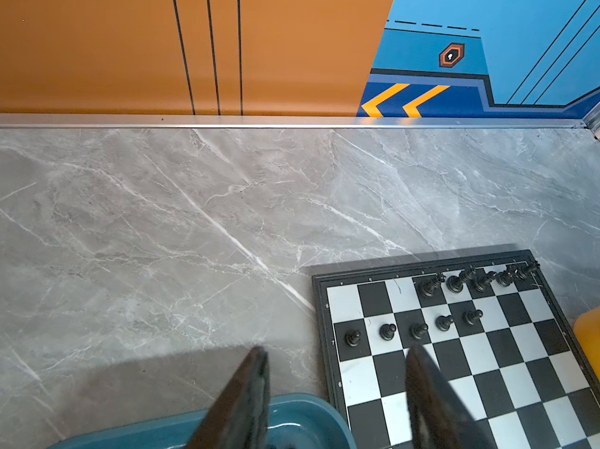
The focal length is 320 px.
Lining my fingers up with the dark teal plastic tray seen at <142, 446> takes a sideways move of 16 cm to the left.
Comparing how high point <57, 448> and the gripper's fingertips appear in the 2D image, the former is lower.
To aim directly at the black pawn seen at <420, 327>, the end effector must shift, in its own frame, down.
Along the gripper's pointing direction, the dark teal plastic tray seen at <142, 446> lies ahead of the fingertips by 8 cm.
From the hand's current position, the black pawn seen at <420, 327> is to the right.
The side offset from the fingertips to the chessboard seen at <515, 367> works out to 20 cm to the right.
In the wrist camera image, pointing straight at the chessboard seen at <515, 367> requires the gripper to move down.
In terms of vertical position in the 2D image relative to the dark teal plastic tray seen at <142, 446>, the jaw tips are further up.
